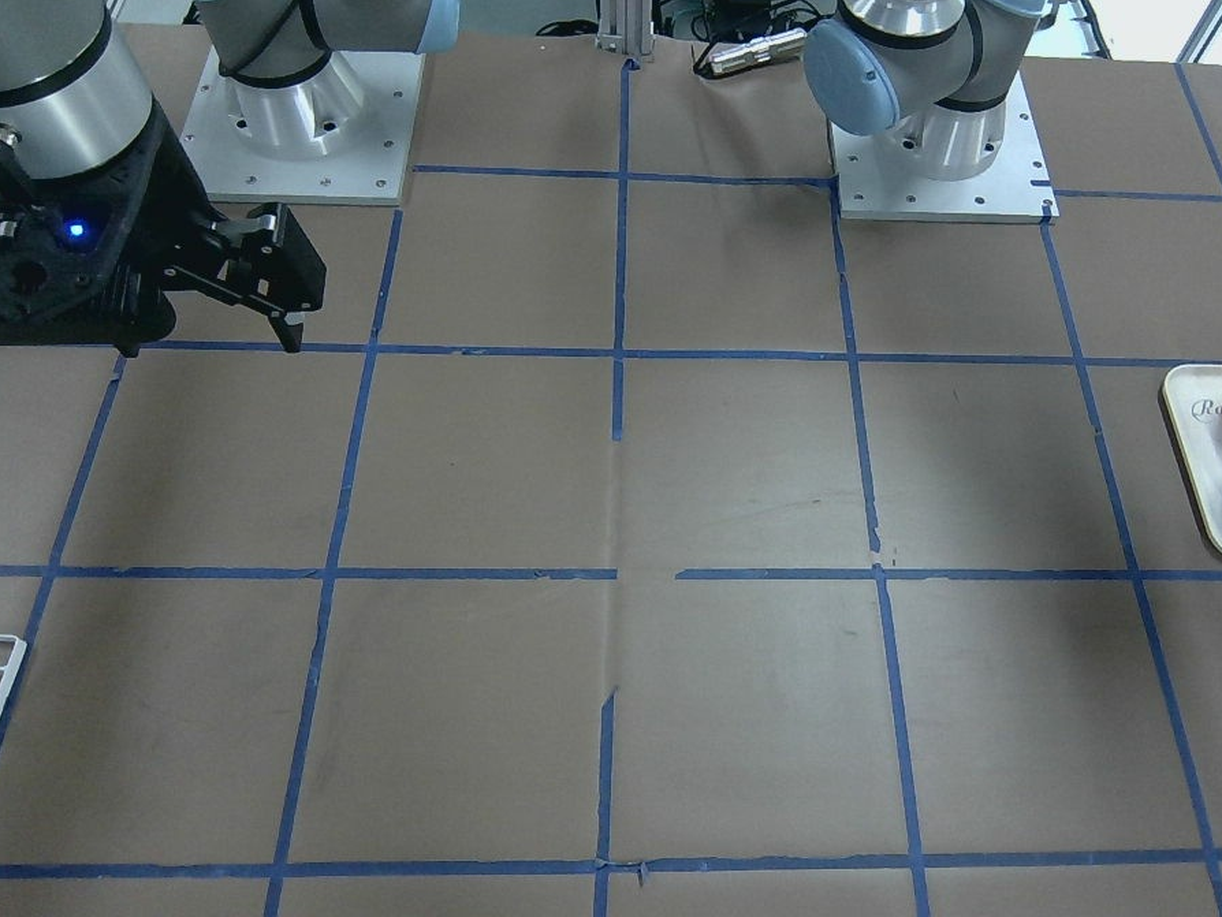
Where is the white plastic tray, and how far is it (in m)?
(1198, 398), 0.976 m
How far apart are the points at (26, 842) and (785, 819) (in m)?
0.579
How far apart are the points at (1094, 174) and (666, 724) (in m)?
0.814
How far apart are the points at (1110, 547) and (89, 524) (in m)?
0.931
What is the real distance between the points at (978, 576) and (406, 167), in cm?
75.5
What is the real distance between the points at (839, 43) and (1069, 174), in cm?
40.2
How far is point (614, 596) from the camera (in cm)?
84.1
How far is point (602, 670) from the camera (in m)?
0.807
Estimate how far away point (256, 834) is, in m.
0.735
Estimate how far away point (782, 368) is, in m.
0.973
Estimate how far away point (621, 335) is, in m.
0.982
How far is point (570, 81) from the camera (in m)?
1.164
